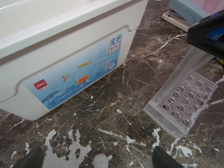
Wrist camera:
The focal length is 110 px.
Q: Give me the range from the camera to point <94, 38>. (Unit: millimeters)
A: 164 mm
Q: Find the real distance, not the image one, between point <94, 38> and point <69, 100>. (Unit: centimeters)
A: 14.7 cm
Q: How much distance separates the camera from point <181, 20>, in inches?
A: 16.8 in
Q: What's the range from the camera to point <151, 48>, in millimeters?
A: 363 mm
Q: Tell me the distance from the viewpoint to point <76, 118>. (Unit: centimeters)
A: 22.7 cm
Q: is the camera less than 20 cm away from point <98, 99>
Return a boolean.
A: false
